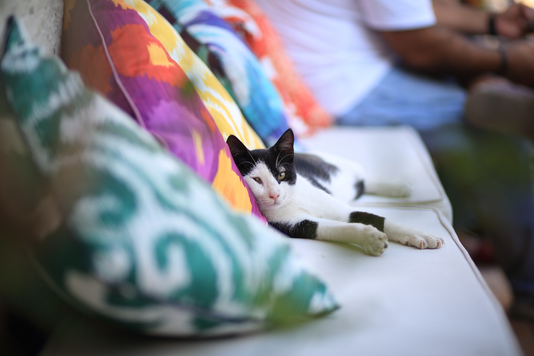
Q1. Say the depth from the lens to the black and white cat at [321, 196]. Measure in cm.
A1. 69.9

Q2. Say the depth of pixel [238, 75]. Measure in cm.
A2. 79.3

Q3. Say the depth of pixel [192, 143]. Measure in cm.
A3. 48.5

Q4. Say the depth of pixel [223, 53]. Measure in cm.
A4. 79.2

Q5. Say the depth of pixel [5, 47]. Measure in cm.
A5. 44.4

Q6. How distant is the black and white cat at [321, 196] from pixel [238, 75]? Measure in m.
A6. 0.250

